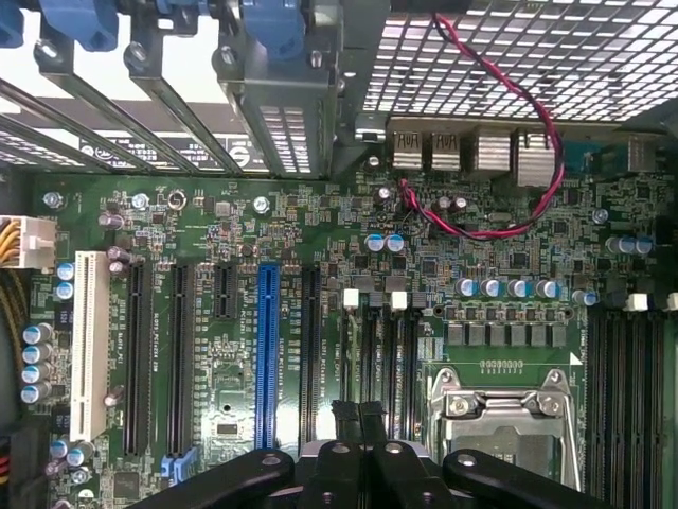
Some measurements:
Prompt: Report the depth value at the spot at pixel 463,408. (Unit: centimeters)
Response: Looks like 20.2 cm.

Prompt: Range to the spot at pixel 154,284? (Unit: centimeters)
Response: Somewhere near 20.2 cm.

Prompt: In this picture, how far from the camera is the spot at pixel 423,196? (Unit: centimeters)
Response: It's roughly 20.6 cm from the lens.

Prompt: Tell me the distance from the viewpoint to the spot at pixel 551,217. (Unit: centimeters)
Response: 21.0 cm from the camera.

